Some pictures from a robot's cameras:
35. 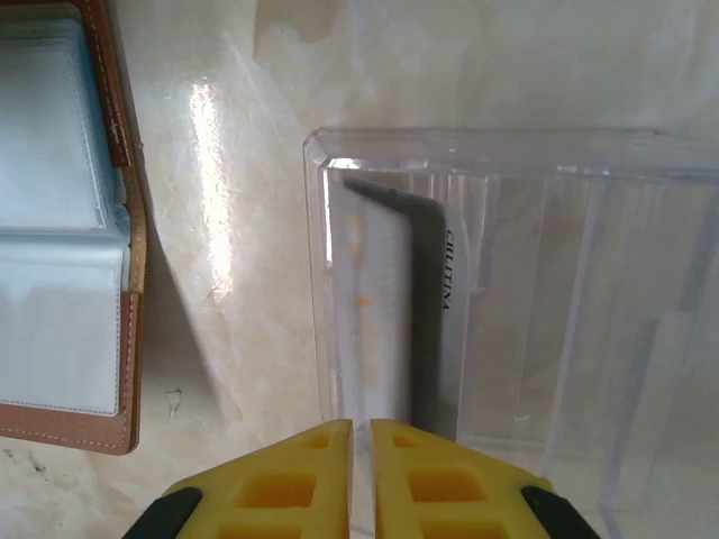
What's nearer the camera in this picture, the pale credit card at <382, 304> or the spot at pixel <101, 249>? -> pale credit card at <382, 304>
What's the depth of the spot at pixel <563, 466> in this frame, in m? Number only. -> 0.16
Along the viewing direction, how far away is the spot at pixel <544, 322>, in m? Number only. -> 0.14
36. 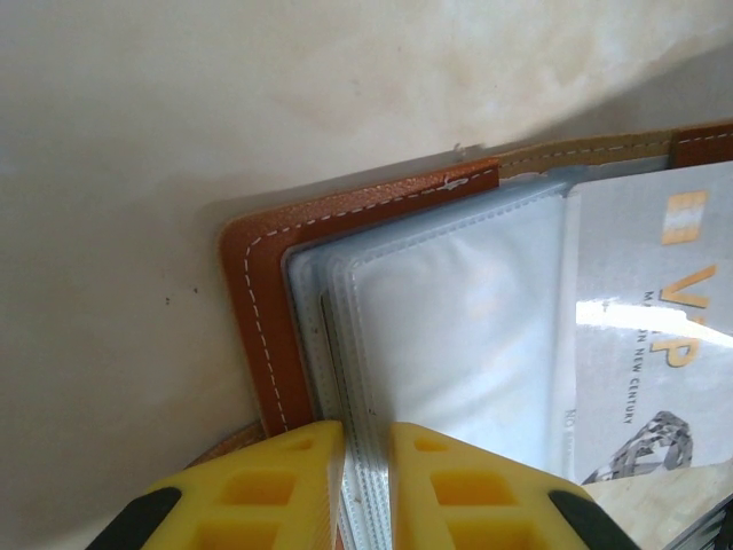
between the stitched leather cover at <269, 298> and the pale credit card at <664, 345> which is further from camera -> pale credit card
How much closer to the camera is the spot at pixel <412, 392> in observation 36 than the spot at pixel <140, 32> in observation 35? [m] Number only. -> 0.04
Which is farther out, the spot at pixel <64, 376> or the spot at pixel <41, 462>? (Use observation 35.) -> spot at pixel <41, 462>
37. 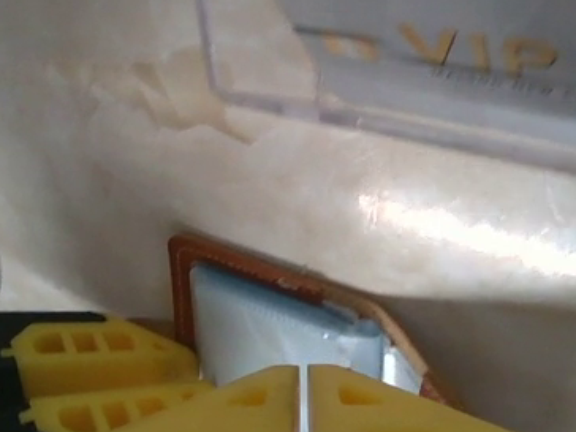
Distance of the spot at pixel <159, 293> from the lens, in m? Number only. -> 0.23
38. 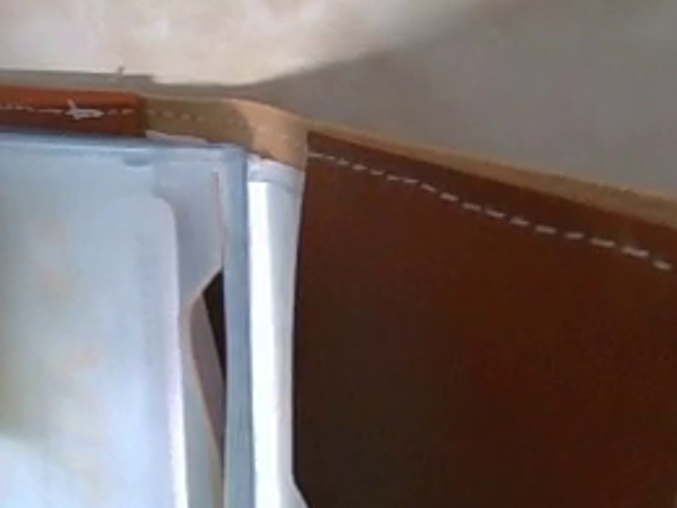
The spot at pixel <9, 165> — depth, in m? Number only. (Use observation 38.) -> 0.15
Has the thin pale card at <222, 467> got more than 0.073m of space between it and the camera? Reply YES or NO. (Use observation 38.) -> YES
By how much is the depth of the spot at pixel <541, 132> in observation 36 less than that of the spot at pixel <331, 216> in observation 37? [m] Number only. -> 0.08
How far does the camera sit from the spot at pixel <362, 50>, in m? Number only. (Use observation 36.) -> 0.07
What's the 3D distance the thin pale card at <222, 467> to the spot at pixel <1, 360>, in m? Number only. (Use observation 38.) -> 0.05
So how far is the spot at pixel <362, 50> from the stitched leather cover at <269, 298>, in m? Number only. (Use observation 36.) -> 0.04
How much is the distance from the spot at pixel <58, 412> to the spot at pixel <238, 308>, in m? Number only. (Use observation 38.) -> 0.04
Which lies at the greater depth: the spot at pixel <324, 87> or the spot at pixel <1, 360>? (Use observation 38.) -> spot at pixel <1, 360>
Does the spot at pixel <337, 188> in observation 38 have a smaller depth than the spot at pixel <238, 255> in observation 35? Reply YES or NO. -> YES
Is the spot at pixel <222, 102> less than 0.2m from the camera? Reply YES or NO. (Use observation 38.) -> YES
